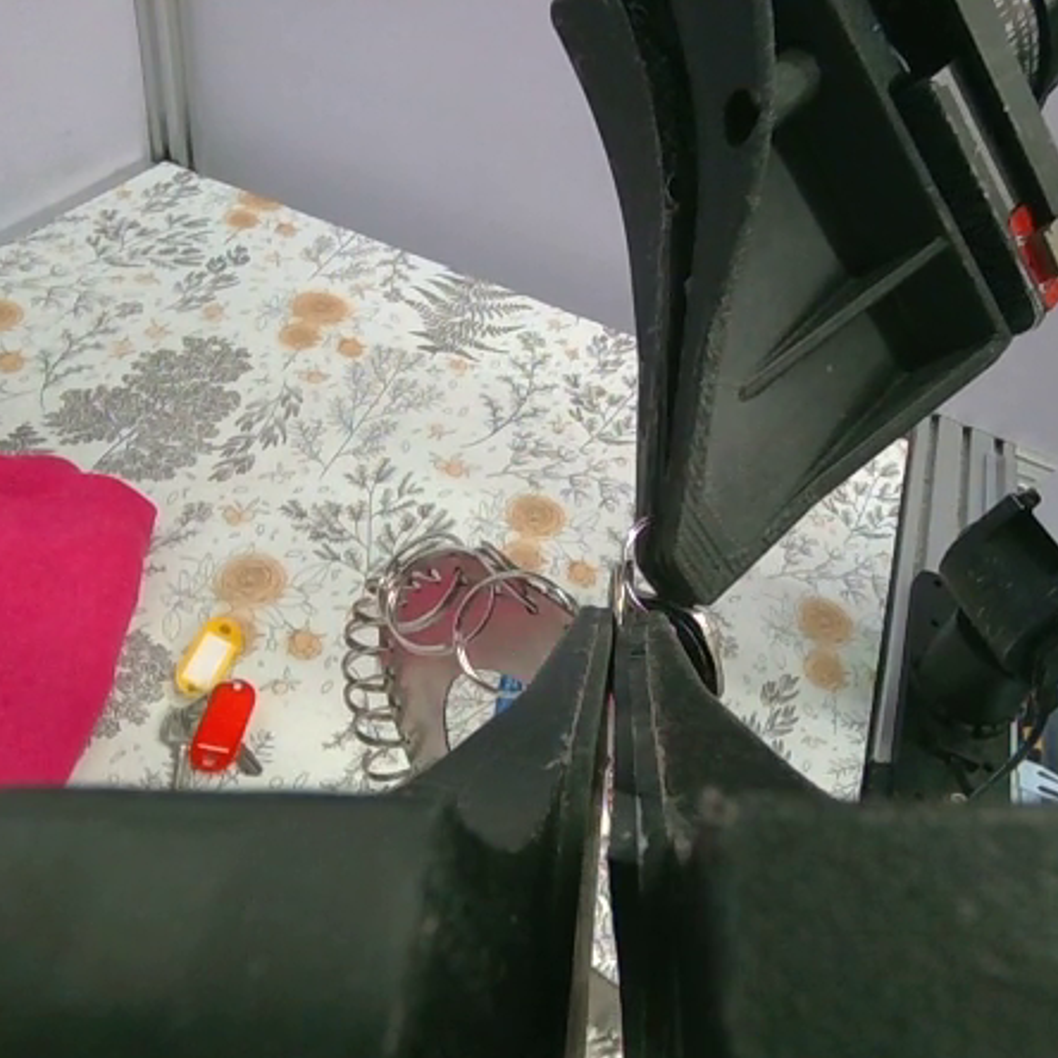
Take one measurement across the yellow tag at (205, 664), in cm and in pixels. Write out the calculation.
Real size: about 4.8 cm
Opposite edges: (190, 697), (229, 618)
Size in the image = sqrt((229 - 190)^2 + (697 - 618)^2) = 88 px
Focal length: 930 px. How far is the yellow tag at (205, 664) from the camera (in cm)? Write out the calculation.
Depth = focal length * real size / size in the image = 930 * 4.8 / 88 = 50.7 cm
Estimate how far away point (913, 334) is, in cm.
17.7
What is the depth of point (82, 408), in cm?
59.2
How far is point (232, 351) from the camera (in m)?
0.663
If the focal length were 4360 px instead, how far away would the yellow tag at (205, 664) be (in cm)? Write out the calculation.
Depth = focal length * real size / size in the image = 4360 * 4.8 / 88 = 237.8 cm
